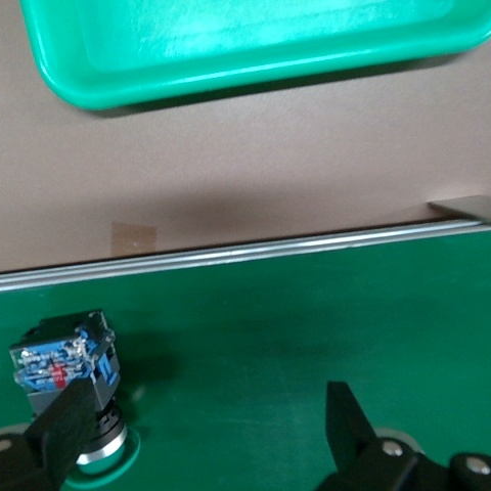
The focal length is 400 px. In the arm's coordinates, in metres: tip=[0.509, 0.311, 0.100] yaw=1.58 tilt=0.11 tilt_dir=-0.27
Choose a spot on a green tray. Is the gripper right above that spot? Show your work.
Green tray: pixel (108, 53)
Spot straight below the gripper: (219, 350)
Offset right in the image ≈ -0.066 m
Offset up in the image ≈ 0.154 m
Image right, in the arm's axes = (cos(yaw), sin(yaw)) = (cos(1.58), sin(1.58)) = (-0.009, 1.000)
Image up, in the arm's axes = (-sin(yaw), cos(yaw)) = (-1.000, -0.009)
Move = offset right × image right + offset up × image up = -0.066 × (-0.009, 1.000) + 0.154 × (-1.000, -0.009) = (-0.153, -0.067) m
New position = tip + move = (0.509, 0.311) + (-0.153, -0.067) = (0.356, 0.244) m
Length of the move = √((-0.153)² + (-0.067)²) = 0.167 m
Lined up (within 0.02 m)? 0.167 ≥ 0.02, so no
